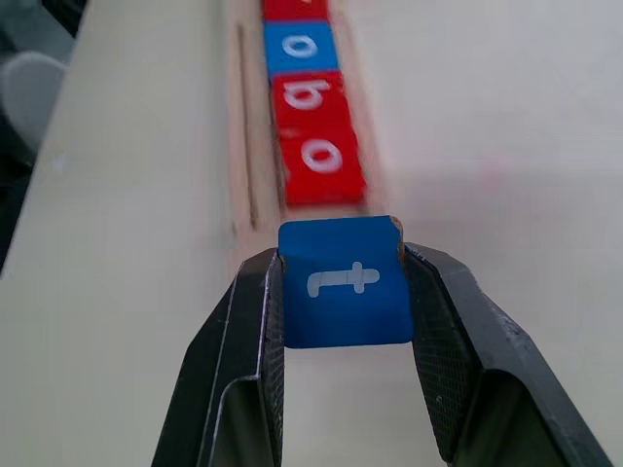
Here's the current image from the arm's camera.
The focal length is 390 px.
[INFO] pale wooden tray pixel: [237, 146]
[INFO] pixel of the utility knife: Not in view.
